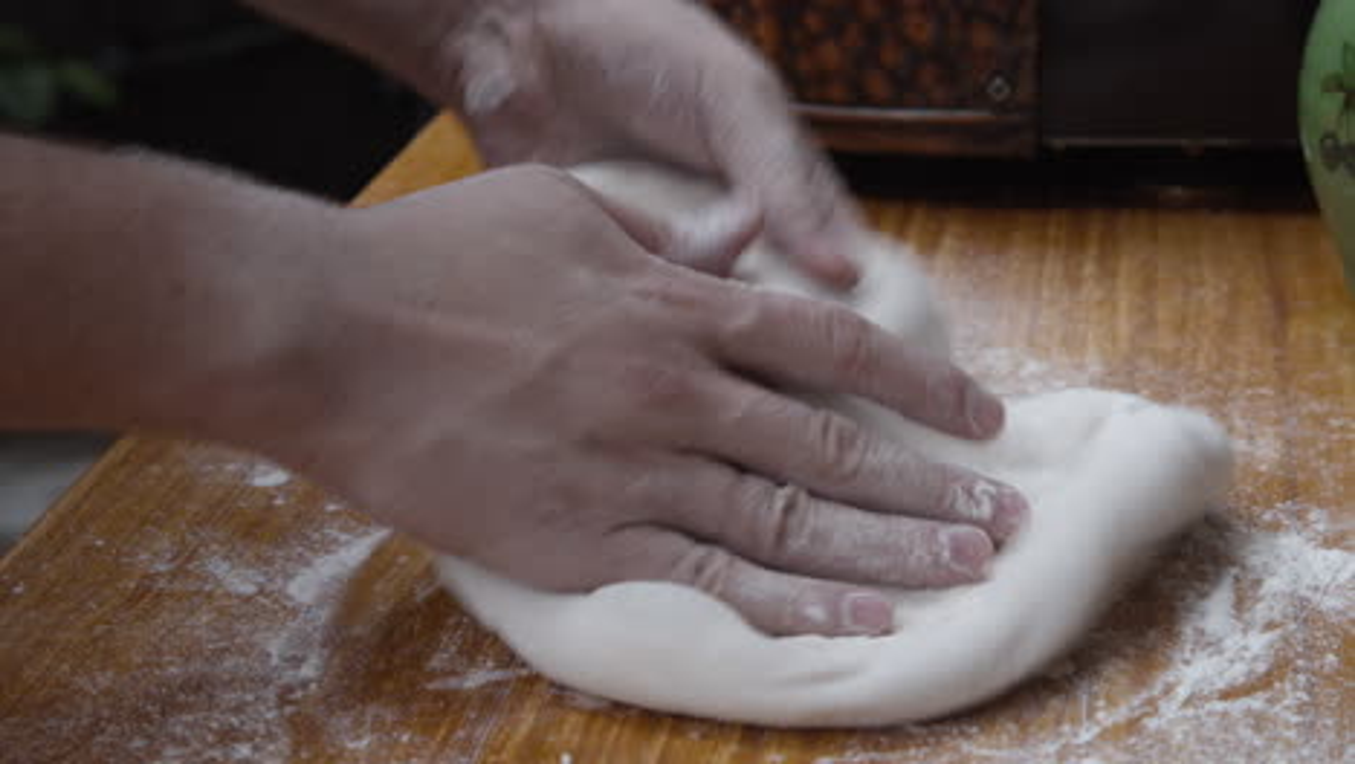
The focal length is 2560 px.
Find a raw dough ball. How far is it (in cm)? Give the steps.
Location: (939, 632)
Endpoints: (511, 643), (1229, 458)
Apparent span = √((1229 - 511)² + (643 - 458)²) = 741 px
Actual span ≈ 19.5 cm
Depth = focal length · actual span / apparent span = 2560 · 19.5 / 741 = 67.4 cm
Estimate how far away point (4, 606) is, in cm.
73.9
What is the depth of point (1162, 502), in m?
0.700
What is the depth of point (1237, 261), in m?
0.893
